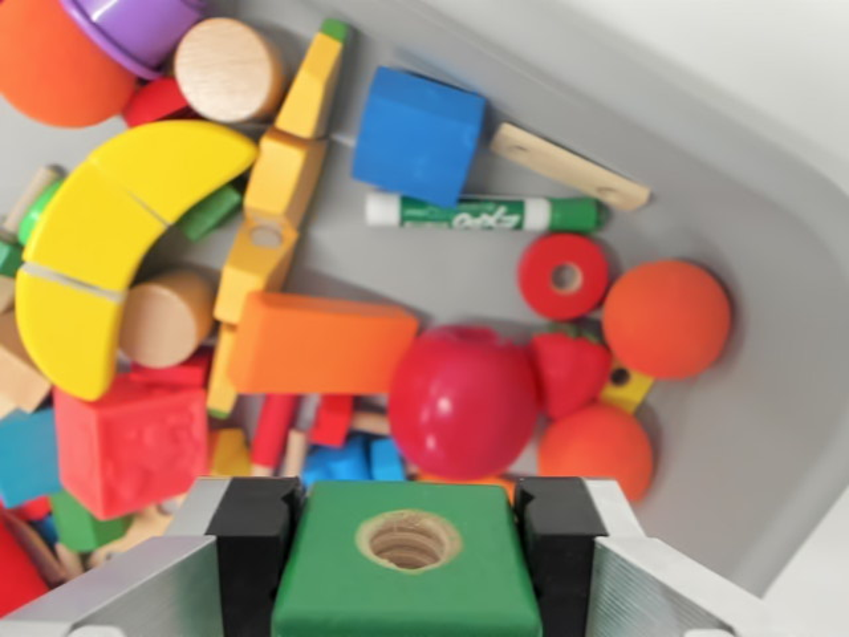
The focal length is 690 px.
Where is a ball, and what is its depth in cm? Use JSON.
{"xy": [667, 311], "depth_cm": 31.8}
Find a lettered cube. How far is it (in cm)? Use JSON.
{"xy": [134, 443], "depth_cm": 32.0}
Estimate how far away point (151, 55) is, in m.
0.29
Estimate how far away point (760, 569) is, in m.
0.29
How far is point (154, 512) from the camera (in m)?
0.39
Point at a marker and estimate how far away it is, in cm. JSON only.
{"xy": [388, 209], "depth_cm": 33.9}
